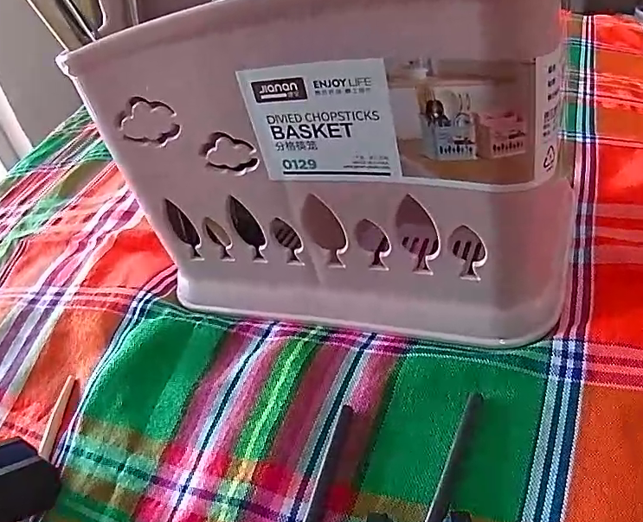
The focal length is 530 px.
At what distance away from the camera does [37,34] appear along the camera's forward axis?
3.788 ft

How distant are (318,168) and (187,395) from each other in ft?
0.281

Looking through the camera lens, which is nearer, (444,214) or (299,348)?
(444,214)

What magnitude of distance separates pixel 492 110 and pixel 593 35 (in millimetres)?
325

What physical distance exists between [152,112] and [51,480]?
12.0cm

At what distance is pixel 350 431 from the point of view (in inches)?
5.61

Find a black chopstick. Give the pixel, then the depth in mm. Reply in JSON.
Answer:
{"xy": [451, 466], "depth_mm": 124}

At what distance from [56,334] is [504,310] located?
0.187 meters

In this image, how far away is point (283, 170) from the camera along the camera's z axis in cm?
14.7

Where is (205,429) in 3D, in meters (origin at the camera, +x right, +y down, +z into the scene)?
(-0.037, 0.050, 0.158)

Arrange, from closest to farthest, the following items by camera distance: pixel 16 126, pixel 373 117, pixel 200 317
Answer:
pixel 373 117 → pixel 200 317 → pixel 16 126

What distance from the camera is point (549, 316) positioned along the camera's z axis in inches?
5.98

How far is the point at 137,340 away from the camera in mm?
197

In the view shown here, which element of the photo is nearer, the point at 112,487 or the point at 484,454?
the point at 484,454

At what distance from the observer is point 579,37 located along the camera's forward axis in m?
0.349

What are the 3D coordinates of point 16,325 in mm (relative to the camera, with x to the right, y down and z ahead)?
(-154, 22, 236)

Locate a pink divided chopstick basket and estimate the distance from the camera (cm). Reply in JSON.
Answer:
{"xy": [364, 163], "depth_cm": 13.5}

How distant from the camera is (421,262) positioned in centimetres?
15.3

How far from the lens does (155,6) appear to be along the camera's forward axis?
171 millimetres
